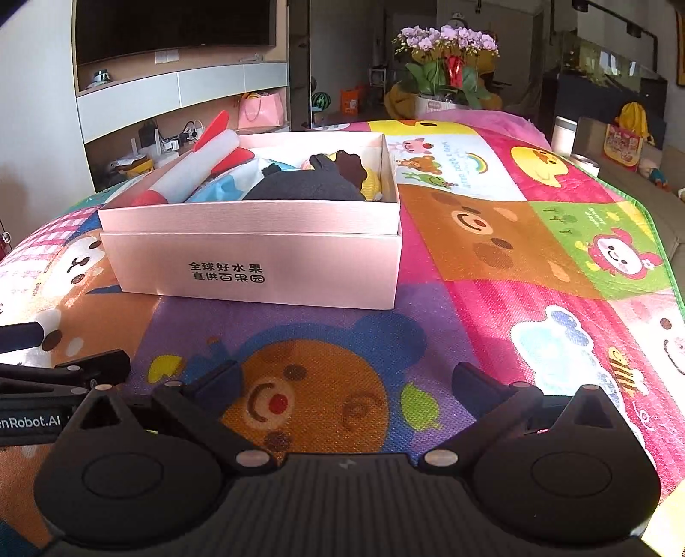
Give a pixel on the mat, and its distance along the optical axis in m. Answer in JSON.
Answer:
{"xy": [505, 240], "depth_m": 0.276}

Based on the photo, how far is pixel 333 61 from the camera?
130.99 inches

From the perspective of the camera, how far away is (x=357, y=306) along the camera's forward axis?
0.622ft

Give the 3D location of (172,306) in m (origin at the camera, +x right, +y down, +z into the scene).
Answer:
(-0.116, 0.012, 0.191)

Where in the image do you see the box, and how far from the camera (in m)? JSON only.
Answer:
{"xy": [253, 266], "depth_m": 0.176}

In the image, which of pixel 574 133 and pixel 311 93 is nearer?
pixel 574 133

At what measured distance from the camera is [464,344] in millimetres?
170

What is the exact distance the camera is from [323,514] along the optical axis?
42 millimetres

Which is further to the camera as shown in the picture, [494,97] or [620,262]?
[494,97]

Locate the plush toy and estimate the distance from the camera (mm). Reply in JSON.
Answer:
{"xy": [304, 184], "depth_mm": 181}

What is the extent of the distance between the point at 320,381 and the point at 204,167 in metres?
0.213

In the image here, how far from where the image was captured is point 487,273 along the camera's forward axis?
22.5 centimetres

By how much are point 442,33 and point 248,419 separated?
1.282 metres

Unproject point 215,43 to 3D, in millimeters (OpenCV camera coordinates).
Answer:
(-776, -1449, 1351)

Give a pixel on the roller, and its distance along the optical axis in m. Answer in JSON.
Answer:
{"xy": [197, 172], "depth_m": 0.240}

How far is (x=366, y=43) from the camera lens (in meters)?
4.058

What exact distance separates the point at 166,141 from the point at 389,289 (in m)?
1.897

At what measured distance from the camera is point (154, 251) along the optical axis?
17.4 cm

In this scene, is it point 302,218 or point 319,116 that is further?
point 319,116

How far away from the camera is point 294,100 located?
227.1 cm

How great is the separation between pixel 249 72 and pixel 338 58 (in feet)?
8.037
